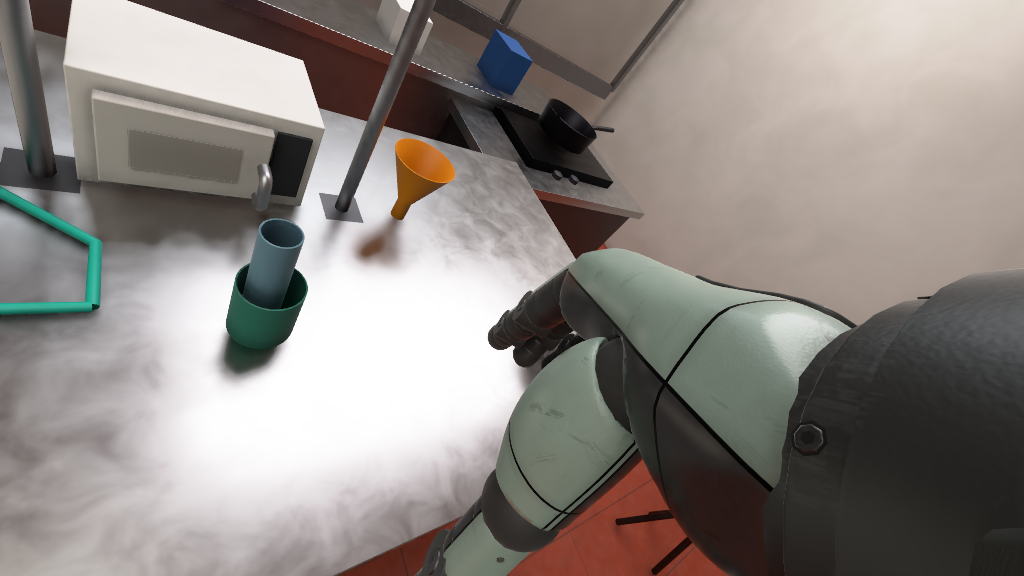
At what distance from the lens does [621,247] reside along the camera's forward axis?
324.7 centimetres

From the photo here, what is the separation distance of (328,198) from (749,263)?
2581mm

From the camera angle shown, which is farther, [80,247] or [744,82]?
[744,82]

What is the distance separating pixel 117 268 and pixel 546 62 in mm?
2564

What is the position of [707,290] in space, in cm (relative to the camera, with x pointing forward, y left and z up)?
(8.2, -3.9, -0.1)

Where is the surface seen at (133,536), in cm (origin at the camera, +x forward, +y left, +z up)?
(35.8, 33.3, -21.8)

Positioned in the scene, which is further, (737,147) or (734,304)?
(737,147)

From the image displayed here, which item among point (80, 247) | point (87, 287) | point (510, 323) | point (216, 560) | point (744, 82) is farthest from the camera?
point (744, 82)

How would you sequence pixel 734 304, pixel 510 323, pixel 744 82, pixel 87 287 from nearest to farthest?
pixel 734 304 → pixel 510 323 → pixel 87 287 → pixel 744 82

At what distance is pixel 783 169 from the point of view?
2.43 meters

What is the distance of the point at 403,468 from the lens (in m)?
0.52

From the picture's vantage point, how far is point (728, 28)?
264.9cm

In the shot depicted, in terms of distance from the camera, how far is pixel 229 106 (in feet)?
1.71

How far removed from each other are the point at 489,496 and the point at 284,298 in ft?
1.76

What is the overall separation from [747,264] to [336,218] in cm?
258.0

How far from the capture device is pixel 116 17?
50.4 cm

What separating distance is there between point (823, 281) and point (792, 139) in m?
0.85

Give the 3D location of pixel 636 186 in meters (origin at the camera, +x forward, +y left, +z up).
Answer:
(3.146, -0.960, 0.783)

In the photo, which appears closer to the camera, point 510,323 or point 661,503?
point 510,323

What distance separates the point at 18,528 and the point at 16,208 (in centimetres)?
35.4

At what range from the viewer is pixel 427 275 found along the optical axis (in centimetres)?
76.0

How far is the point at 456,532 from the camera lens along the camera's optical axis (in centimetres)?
11.4

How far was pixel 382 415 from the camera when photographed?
0.55 m
